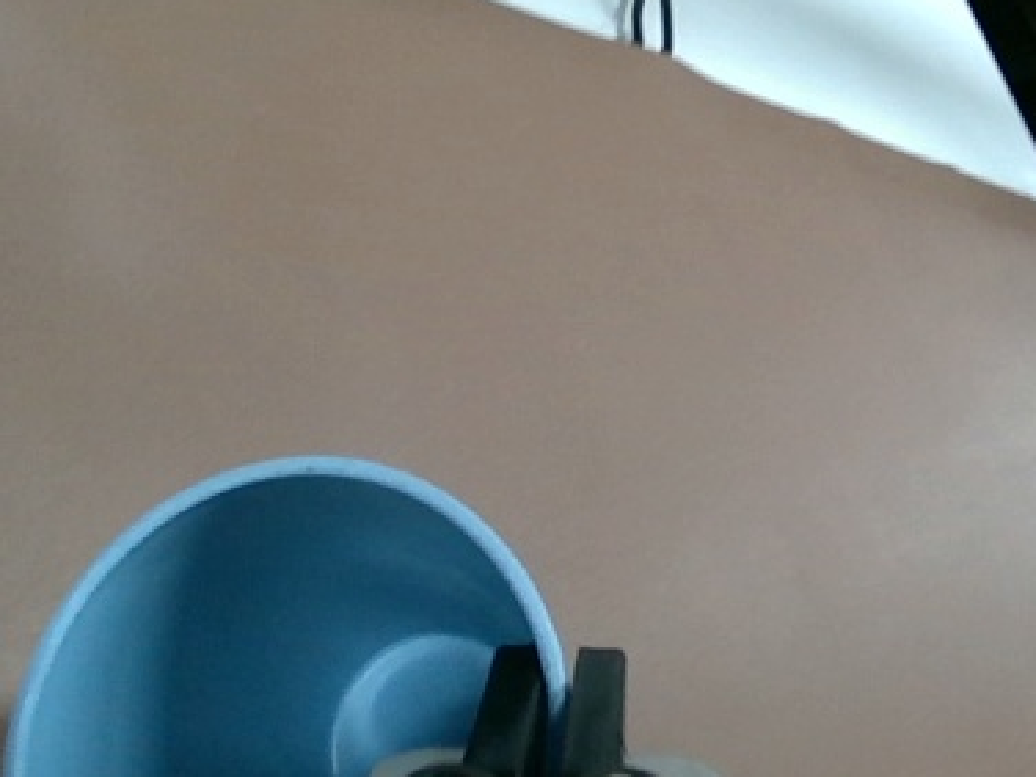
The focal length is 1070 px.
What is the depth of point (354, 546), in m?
0.174
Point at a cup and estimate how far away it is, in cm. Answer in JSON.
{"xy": [296, 626], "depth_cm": 18.5}
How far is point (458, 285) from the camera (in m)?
0.380
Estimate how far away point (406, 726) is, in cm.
20.9
